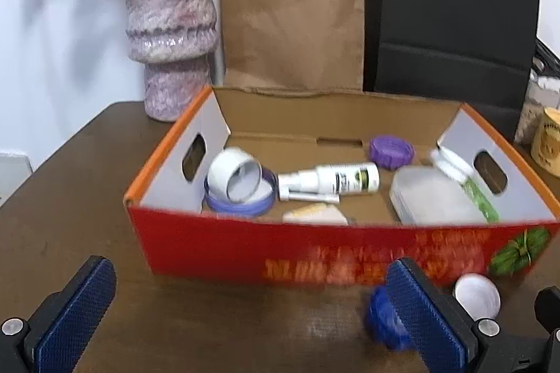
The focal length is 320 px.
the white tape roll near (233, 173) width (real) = 5 centimetres
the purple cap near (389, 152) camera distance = 33 centimetres
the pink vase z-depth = 36 centimetres
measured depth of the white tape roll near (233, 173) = 26 centimetres
